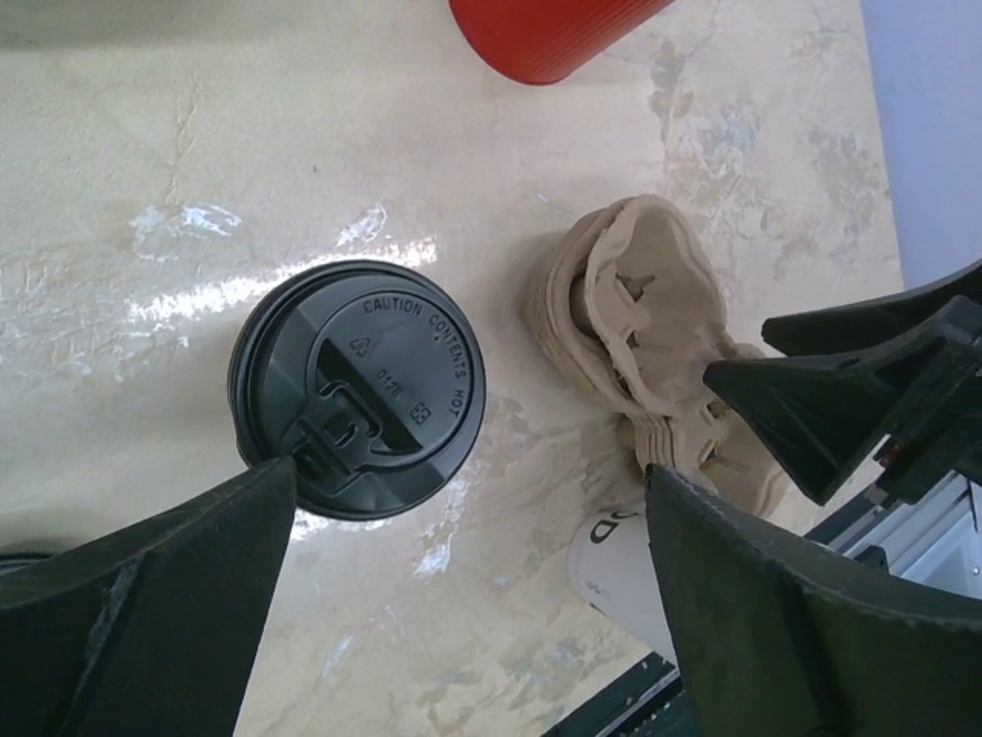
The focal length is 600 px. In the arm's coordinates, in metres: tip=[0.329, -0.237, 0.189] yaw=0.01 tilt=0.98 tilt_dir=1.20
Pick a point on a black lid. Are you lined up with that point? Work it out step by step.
Black lid: pixel (356, 372)
Where the gripper would land if lowered straight down: (388, 452)
Gap right in the image ≈ -0.011 m
Gap up in the image ≈ 0.026 m
Image right, in the arm's axes = (cos(yaw), sin(yaw)) = (cos(0.01), sin(0.01)) = (1.000, 0.010)
Image up, in the arm's axes = (-sin(yaw), cos(yaw)) = (-0.010, 1.000)
Move = gap right * image right + gap up * image up = -0.011 * (1.000, 0.010) + 0.026 * (-0.010, 1.000) = (-0.011, 0.026) m
Target = tip + move = (0.329, -0.237) + (-0.011, 0.026) = (0.318, -0.211) m
Distance to move = sqrt((-0.011)^2 + 0.026^2) = 0.028 m
Lined up (within 0.02 m)? 0.028 >= 0.02, so no
